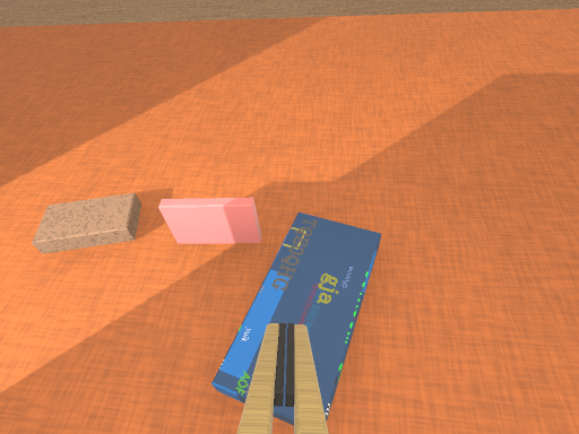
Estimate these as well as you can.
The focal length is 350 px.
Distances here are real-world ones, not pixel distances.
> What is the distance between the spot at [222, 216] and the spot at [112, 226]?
2.9 inches
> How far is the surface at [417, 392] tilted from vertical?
90°
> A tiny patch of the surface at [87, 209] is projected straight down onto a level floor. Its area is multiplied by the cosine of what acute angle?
0°
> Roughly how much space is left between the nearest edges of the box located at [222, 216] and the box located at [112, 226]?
1.1 inches
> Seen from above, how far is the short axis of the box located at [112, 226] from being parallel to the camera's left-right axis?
87°
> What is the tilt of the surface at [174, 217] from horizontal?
90°
